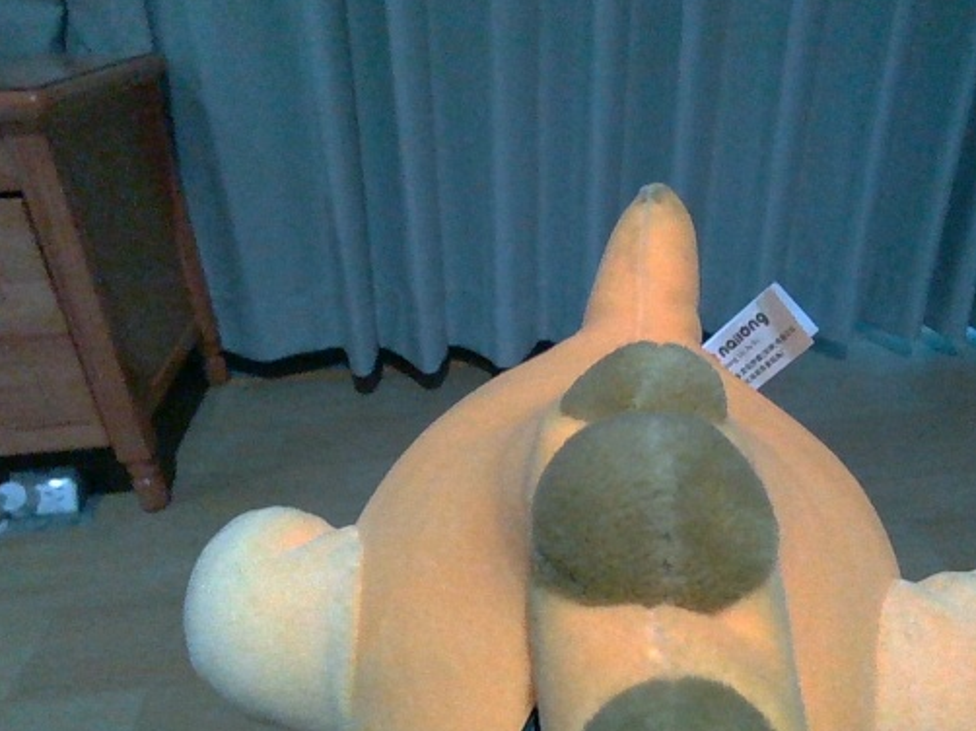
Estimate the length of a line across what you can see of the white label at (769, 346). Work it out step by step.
Physical span ≈ 1.9 cm
Edge pixels: (740, 314), (786, 365)
Span in pixels = √((786 − 740)² + (365 − 314)²) = 69 px
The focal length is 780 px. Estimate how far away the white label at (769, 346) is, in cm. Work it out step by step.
Depth = focal length × physical span / span in pixels = 780 × 1.9 / 69 = 21.5 cm
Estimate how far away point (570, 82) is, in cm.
111.5
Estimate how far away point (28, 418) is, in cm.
88.2
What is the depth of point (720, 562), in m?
0.073
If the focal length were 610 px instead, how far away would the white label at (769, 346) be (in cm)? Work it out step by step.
Depth = focal length × physical span / span in pixels = 610 × 1.9 / 69 = 16.8 cm
